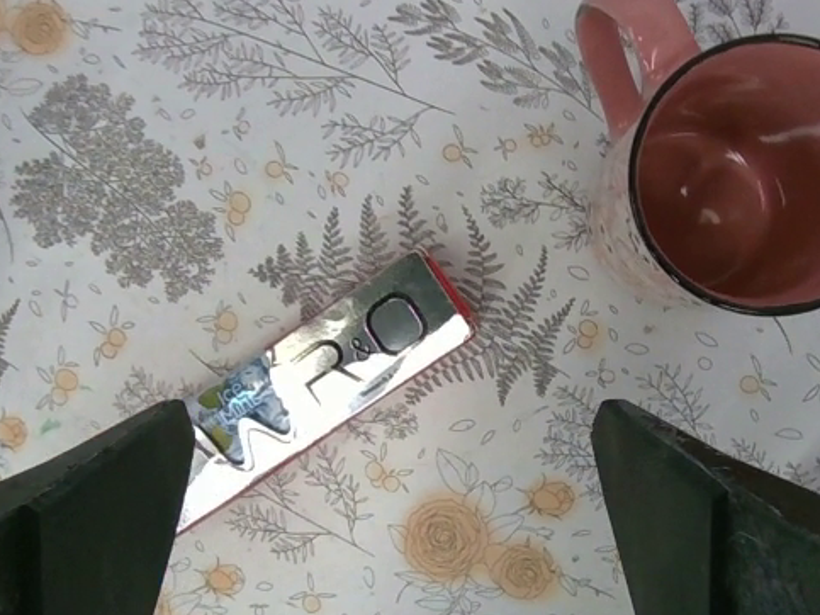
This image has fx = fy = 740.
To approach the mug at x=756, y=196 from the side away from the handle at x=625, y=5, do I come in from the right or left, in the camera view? right
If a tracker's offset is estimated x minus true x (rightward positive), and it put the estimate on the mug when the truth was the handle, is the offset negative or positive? positive
